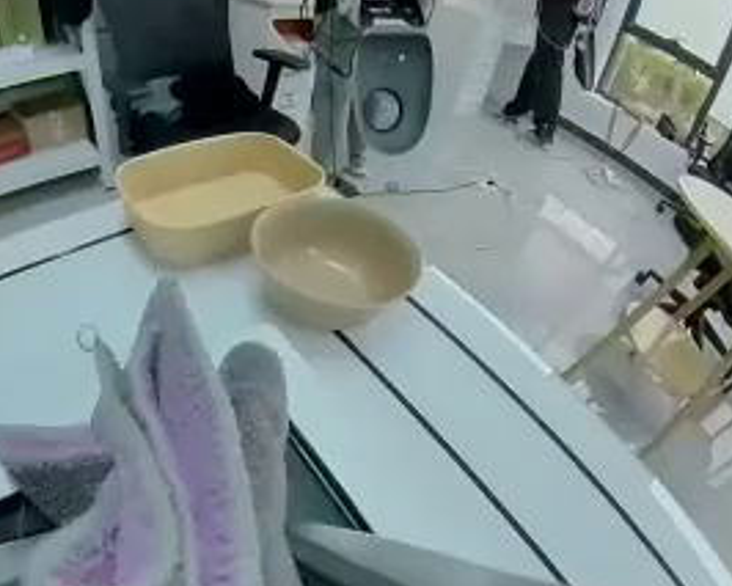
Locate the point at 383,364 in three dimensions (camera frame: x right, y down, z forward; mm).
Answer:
(13, 50, 302)

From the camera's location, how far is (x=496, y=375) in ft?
1.069

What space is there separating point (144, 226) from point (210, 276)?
0.216 feet

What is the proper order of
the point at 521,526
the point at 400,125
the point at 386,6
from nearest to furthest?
1. the point at 521,526
2. the point at 386,6
3. the point at 400,125

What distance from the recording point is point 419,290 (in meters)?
0.366

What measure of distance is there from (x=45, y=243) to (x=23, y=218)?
1.630 meters

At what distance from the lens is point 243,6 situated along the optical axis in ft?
6.247

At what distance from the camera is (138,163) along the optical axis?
32.3 cm

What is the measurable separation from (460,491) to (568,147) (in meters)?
4.047

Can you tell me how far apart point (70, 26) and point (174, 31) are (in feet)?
1.385

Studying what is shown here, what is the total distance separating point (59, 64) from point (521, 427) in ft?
5.870

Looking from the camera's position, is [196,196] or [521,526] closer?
[521,526]

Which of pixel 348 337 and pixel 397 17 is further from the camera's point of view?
pixel 397 17

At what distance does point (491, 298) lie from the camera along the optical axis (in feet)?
6.011

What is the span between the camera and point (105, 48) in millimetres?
1174

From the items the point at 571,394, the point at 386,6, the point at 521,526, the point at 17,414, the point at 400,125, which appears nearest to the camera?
the point at 17,414

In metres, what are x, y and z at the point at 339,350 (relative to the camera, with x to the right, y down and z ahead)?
(-0.017, 0.041, 0.299)

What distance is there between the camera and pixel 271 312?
30.5 cm

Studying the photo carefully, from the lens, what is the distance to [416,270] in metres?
0.305

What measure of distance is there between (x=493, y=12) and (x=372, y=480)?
420.9 centimetres

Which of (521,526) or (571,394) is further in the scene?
(571,394)

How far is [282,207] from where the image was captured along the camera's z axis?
0.315 m

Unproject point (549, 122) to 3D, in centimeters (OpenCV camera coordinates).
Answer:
(152.2, -133.3, 340.3)
